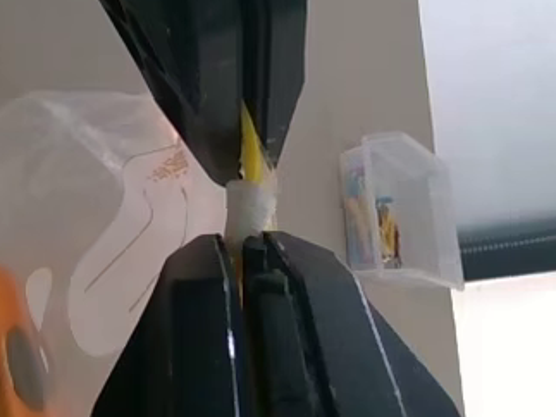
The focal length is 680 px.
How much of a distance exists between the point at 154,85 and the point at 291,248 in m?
0.041

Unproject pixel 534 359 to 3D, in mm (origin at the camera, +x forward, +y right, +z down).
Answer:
(868, 301, 179)

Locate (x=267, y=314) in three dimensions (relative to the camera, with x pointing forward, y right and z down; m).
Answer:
(0.072, -0.001, 0.011)

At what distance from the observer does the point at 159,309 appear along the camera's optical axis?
0.238ft

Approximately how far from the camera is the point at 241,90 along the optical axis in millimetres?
107

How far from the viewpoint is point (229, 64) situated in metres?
0.100

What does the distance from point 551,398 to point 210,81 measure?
2.760 ft

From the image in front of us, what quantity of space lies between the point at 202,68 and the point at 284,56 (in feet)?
0.044

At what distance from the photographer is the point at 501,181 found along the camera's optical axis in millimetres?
924

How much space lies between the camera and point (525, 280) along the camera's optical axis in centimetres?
90.6

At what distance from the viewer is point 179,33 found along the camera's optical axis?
95 millimetres

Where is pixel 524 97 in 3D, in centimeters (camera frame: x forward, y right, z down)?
(92.3, 31.3, -14.4)

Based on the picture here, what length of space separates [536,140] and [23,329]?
82.0 cm

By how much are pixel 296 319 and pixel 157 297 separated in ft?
0.052

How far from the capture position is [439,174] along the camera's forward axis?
1.827 feet

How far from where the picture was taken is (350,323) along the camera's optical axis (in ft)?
0.234

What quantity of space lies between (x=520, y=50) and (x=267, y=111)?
2.946 feet

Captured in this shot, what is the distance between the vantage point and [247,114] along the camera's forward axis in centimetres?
10.8
